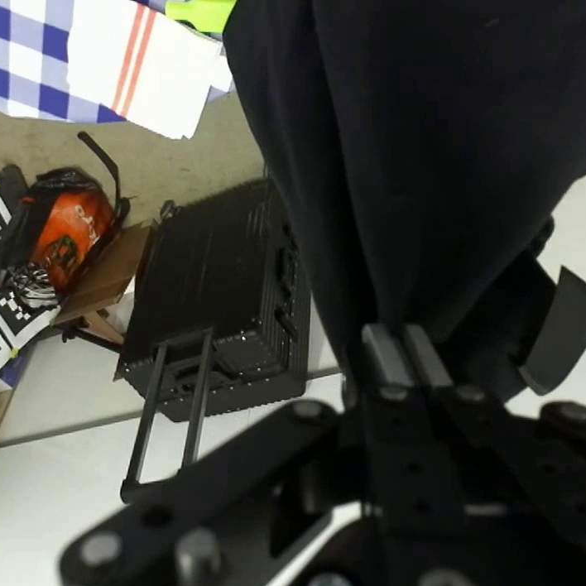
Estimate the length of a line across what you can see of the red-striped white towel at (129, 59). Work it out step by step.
True span ≈ 17.6 cm
Edge pixels: (69, 34), (207, 93)
Apparent span = sqrt((207 - 69)^2 + (93 - 34)^2) = 150 px
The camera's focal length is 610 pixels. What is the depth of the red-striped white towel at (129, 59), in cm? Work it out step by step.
Distance from the camera = focal length * true span / apparent span = 610 * 17.6 / 150 = 71.6 cm
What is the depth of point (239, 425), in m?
1.516
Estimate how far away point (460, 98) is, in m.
0.199
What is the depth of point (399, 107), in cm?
19.4
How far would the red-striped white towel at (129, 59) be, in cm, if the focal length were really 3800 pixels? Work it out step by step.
Distance from the camera = focal length * true span / apparent span = 3800 * 17.6 / 150 = 445.9 cm
